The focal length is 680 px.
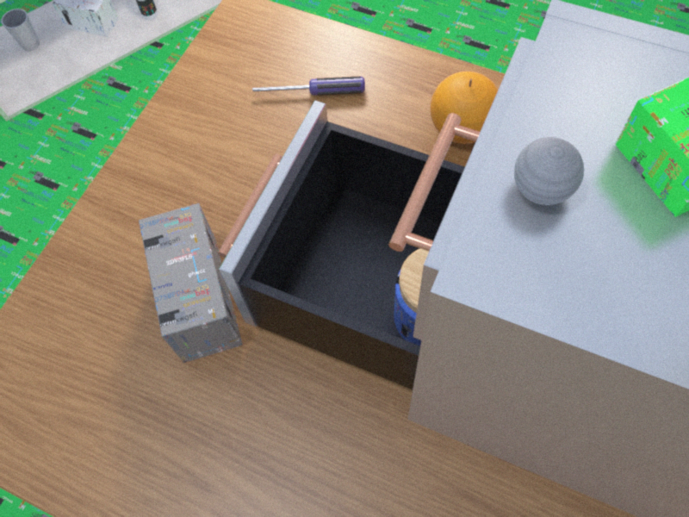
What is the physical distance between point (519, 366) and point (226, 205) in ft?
1.46

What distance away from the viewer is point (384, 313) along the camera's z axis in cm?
68.4

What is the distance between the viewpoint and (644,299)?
369 mm

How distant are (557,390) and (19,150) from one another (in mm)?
1610

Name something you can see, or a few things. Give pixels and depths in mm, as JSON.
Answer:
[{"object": "screwdriver", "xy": [326, 86], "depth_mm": 814}, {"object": "ball", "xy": [549, 171], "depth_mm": 367}, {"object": "box", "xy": [189, 283], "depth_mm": 639}]

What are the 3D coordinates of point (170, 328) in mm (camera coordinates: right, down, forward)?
(-159, 64, 619)

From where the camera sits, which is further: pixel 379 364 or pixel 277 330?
pixel 277 330

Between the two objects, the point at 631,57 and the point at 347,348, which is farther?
the point at 347,348

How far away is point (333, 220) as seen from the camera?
2.407 ft

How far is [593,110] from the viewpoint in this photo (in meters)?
0.42

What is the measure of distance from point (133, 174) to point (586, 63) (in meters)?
0.54

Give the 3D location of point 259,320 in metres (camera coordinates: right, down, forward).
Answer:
(-0.083, 0.061, 0.667)

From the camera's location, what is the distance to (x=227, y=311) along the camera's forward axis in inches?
25.21

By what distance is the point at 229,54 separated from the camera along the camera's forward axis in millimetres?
868

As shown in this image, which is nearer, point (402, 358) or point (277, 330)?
point (402, 358)

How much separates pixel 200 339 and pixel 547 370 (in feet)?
1.17

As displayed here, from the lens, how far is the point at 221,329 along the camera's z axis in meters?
0.64

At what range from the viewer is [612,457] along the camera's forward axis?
1.612 feet
